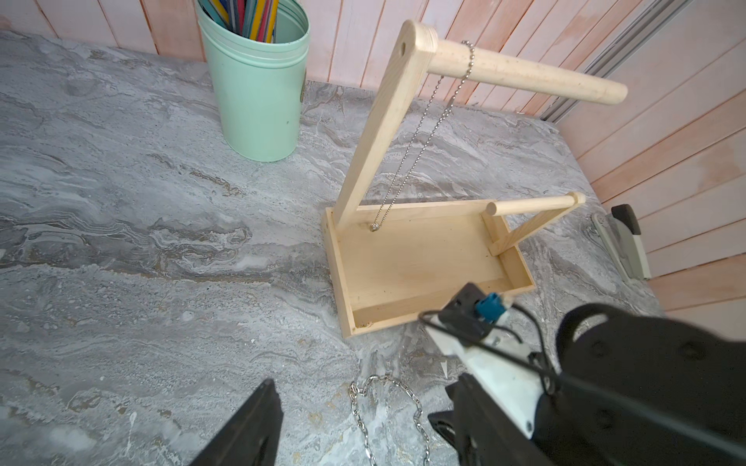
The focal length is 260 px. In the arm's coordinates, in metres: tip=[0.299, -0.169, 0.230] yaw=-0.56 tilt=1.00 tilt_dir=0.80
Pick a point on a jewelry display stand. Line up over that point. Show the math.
Jewelry display stand: at (402, 267)
Going straight down, the gripper lands at: (302, 387)
Offset right in the image ~ 0.123 m
Offset up in the image ~ 0.141 m
Image right, in the arm's axes = (cos(yaw), sin(yaw)) = (cos(-0.56), sin(-0.56)) = (0.847, -0.531)
Image up, in the arm's axes = (-sin(yaw), cos(yaw)) = (0.531, 0.847)
Move = offset right * image right + offset up * image up = 0.123 * (0.847, -0.531) + 0.141 * (0.531, 0.847) = (0.179, 0.054) m
Target = tip + move = (0.299, -0.169) + (0.179, 0.054) = (0.478, -0.115) m
Distance to move = sqrt(0.179**2 + 0.054**2) = 0.187 m
Lined up before the move (within 0.02 m)? 0.187 >= 0.02, so no
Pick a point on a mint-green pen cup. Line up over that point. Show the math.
Mint-green pen cup: at (257, 72)
Going straight down, the gripper lands at: (302, 387)
Offset right in the image ~ -0.089 m
Offset up in the image ~ 0.262 m
Image right, in the arm's axes = (cos(yaw), sin(yaw)) = (cos(-0.56), sin(-0.56)) = (0.847, -0.531)
Image up, in the arm's axes = (-sin(yaw), cos(yaw)) = (0.531, 0.847)
Move = offset right * image right + offset up * image up = -0.089 * (0.847, -0.531) + 0.262 * (0.531, 0.847) = (0.064, 0.269) m
Target = tip + move = (0.299, -0.169) + (0.064, 0.269) = (0.363, 0.100) m
Distance to move = sqrt(0.064**2 + 0.269**2) = 0.277 m
Lined up before the move (within 0.02 m)? 0.277 >= 0.02, so no
